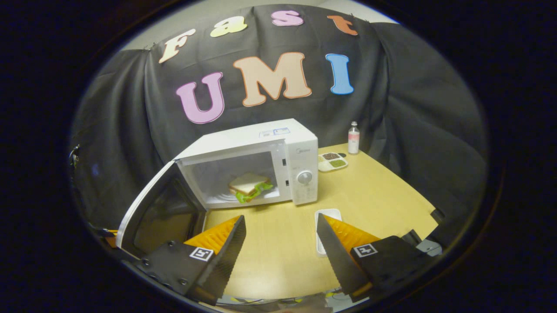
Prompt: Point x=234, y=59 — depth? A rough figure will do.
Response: 51cm

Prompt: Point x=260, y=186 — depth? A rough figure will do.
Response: 45cm

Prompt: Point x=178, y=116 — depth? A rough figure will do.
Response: 63cm

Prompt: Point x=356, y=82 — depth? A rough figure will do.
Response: 63cm

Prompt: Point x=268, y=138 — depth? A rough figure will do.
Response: 38cm

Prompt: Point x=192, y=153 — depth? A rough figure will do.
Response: 37cm

